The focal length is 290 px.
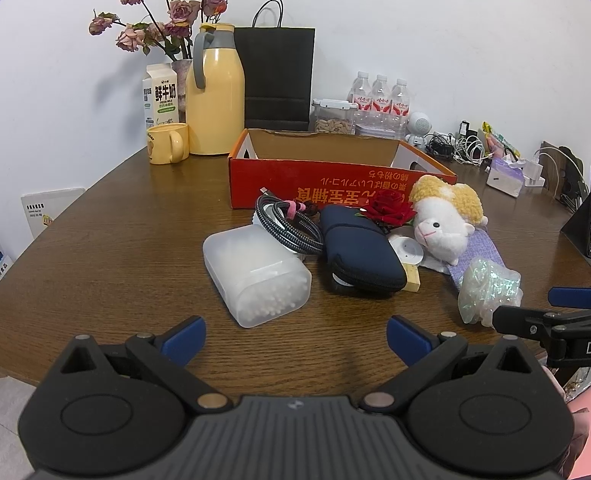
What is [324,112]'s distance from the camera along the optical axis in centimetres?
69.8

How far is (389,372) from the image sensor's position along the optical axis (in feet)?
0.592

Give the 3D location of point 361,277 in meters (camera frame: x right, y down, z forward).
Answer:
(0.053, 0.030, 0.223)

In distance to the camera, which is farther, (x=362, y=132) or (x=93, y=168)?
(x=93, y=168)

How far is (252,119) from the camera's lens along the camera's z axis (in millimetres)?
709

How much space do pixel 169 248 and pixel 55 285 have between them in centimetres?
14.4

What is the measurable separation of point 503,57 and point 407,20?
1.391 ft

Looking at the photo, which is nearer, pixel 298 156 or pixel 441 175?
pixel 441 175

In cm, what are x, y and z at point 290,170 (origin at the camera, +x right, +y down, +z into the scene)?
(-0.6, -8.8, 35.2)

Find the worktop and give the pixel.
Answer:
[108, 241]

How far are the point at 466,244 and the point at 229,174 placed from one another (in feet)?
0.953

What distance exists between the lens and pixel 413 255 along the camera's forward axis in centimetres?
28.5

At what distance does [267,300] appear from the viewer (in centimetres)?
20.5

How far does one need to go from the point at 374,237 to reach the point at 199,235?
19.7 cm

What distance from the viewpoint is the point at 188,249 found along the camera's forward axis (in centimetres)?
29.5

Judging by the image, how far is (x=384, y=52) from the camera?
71.3 centimetres

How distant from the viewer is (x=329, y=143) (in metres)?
0.559

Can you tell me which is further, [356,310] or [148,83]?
[148,83]
